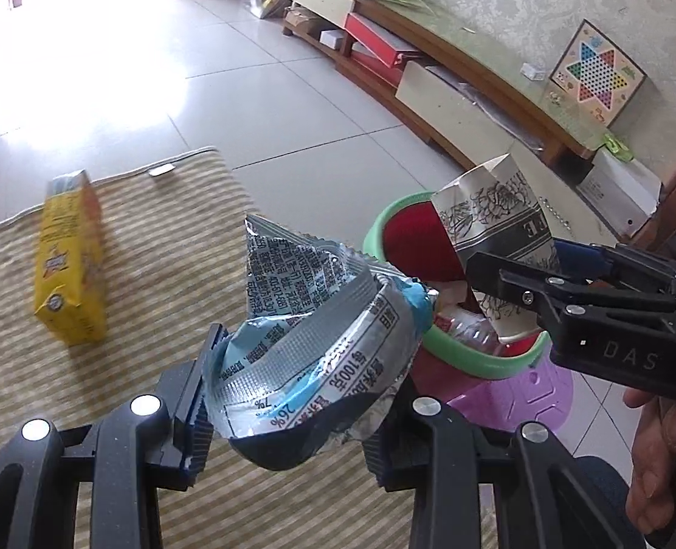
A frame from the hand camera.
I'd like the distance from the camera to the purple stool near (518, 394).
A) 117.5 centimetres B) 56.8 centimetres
B)
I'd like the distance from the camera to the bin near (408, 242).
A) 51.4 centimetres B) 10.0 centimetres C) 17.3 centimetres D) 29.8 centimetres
A)
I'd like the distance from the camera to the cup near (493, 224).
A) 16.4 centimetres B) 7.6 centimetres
A)
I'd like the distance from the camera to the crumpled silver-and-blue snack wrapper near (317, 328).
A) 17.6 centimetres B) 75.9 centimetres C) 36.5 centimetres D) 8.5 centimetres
D)
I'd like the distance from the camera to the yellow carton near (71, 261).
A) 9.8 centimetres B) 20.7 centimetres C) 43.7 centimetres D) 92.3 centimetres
B)
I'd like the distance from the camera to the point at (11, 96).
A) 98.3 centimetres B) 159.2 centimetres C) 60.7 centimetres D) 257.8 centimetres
A)
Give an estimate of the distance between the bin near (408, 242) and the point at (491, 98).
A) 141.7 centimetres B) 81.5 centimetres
B)
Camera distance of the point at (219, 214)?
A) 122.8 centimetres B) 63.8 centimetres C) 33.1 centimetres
C)
